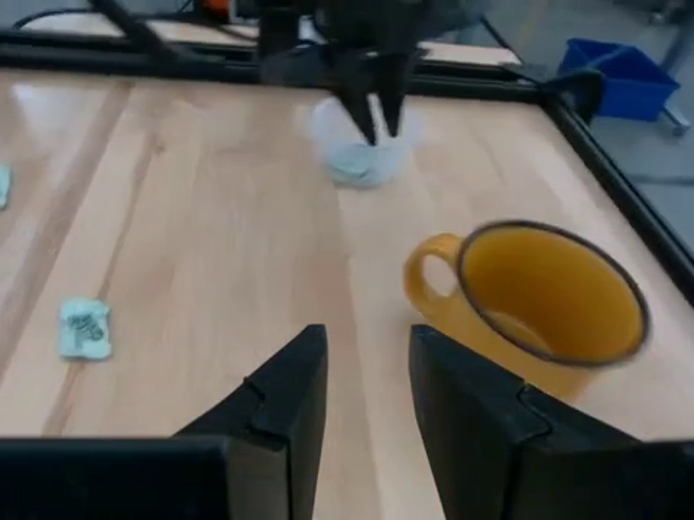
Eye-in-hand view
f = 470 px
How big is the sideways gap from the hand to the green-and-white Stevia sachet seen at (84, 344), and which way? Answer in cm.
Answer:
Left 17.0 cm
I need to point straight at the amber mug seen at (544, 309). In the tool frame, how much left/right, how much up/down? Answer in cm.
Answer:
Right 15.0 cm, then down 9.4 cm
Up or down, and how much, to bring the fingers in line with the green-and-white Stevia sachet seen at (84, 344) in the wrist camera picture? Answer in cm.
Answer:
Down 10.6 cm
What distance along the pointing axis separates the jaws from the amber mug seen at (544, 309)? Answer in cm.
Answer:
Around 20.7 cm
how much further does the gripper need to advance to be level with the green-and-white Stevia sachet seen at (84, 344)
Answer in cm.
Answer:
Around 17.6 cm
